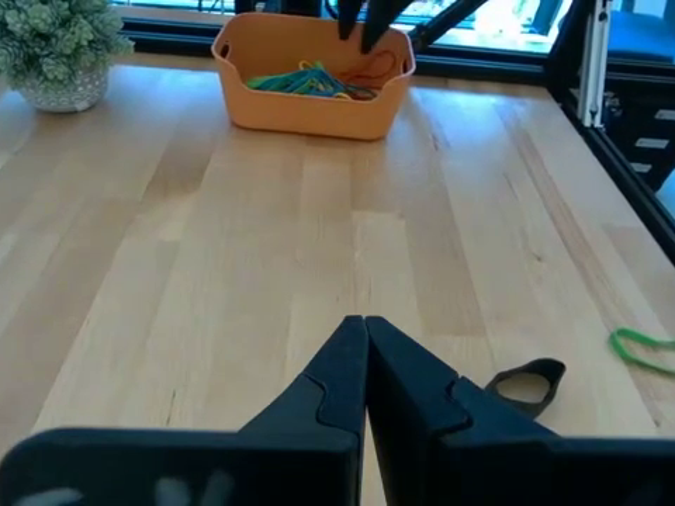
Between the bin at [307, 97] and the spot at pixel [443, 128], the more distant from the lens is the spot at pixel [443, 128].
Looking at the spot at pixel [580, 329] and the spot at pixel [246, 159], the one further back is the spot at pixel [246, 159].
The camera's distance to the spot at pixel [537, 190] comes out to 46.9 centimetres.
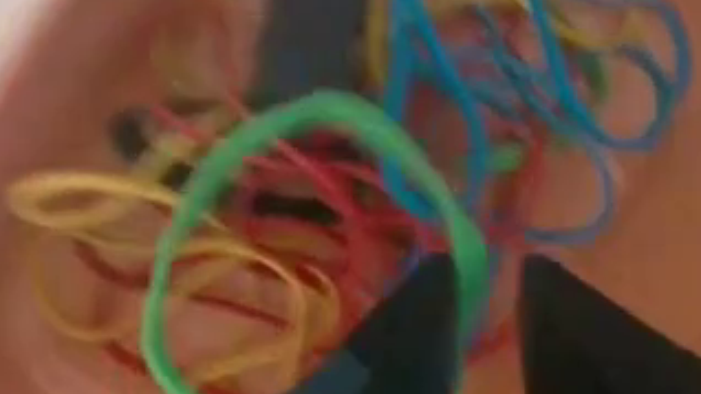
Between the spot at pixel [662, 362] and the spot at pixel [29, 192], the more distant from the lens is the spot at pixel [29, 192].
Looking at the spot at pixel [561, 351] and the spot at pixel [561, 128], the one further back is the spot at pixel [561, 128].
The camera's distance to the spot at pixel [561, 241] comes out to 17.8 centimetres.
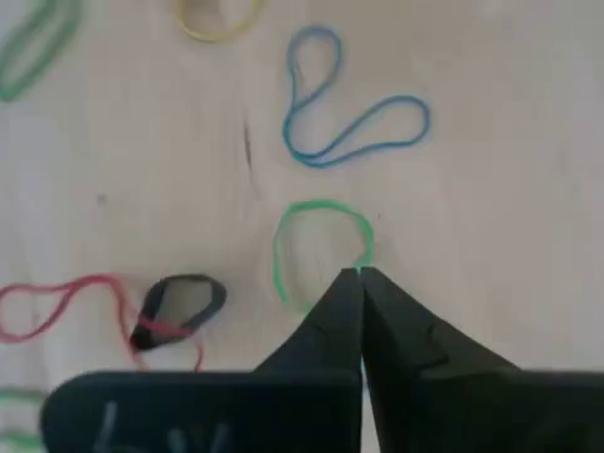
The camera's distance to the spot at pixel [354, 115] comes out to 22.0 centimetres.
